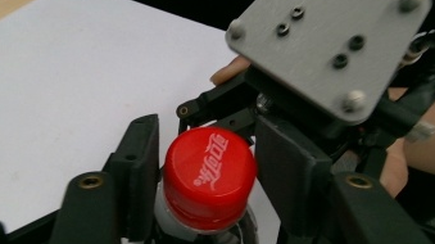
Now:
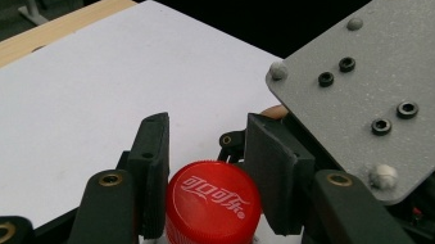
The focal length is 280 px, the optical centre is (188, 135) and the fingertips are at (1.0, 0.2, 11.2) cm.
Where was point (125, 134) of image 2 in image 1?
[75, 123]
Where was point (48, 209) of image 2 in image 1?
[8, 213]
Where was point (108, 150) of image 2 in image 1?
[61, 142]
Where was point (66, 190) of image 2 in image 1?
[24, 190]
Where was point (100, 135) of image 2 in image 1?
[49, 129]
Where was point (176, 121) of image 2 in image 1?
[125, 102]
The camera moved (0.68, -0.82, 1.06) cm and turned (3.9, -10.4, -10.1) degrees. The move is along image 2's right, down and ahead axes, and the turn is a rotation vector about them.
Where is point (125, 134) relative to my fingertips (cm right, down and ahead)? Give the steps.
Same point in image 1: (75, 123)
Lens distortion: small
Without the rotation = (75, 123) rotated by (-3.9, 10.4, 10.1) degrees = (133, 128)
Shift in x = 133 - 125 = 8 px, too small to triangulate
Depth: about 35.6 cm
Right of the camera = (x - centre x) * depth / focal length = (125 - 188) * 35.6 / 280 = -8.0 cm
Down from the camera = (y - centre y) * depth / focal length = (134 - 135) * 35.6 / 280 = -0.1 cm
From the fingertips = (right, down, depth) - fingertips = (-8.0, -0.1, 35.6) - (1.0, 0.2, 11.2) = (-9.0, -0.3, 24.4) cm
Between the fingers? no
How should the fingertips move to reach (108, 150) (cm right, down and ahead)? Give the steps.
Same point in image 1: (61, 142)
Lens distortion: small
Without the rotation = (61, 142) rotated by (-3.9, 10.4, 10.1) degrees = (117, 143)
Shift in x = 117 - 108 = 9 px, too small to triangulate
Depth: about 33.8 cm
Right of the camera: about -9.8 cm
Down from the camera: about 1.9 cm
From the fingertips = (right, down, depth) - fingertips = (-9.8, 1.9, 33.8) - (1.0, 0.2, 11.2) = (-10.8, 1.7, 22.6) cm
Between the fingers? no
